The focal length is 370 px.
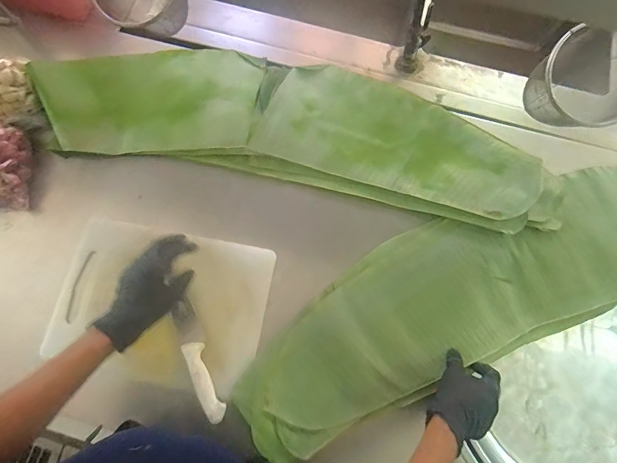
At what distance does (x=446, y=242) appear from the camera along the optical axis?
25.14 inches

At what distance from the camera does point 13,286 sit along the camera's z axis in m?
0.614

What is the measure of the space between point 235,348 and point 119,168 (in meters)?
0.389

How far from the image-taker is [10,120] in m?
0.648

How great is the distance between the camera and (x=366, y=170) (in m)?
0.665

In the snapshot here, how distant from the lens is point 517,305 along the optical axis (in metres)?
0.637

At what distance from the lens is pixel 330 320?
2.013 feet

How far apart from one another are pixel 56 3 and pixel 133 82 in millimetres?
266

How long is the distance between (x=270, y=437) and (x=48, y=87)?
28.37 inches

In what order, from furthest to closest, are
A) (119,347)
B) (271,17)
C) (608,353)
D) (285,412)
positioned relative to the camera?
(271,17), (608,353), (285,412), (119,347)

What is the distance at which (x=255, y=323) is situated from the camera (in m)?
0.613

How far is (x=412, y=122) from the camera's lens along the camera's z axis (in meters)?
0.689

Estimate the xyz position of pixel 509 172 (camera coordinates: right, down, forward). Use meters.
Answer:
(0.361, -0.106, 0.657)

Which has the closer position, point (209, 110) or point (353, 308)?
point (353, 308)

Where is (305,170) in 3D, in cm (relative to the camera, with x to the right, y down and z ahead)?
(-0.5, -11.1, 66.7)

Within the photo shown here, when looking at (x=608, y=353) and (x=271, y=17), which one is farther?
(x=271, y=17)

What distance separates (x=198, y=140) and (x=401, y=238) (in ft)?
1.342

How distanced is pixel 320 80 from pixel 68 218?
1.735 ft

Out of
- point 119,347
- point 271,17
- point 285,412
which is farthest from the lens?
point 271,17

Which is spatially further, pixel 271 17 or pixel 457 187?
pixel 271 17

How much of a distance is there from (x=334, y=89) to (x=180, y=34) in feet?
1.091

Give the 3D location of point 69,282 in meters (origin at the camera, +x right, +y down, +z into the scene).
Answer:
(-0.405, 0.086, 0.621)

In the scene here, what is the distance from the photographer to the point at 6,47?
764 millimetres
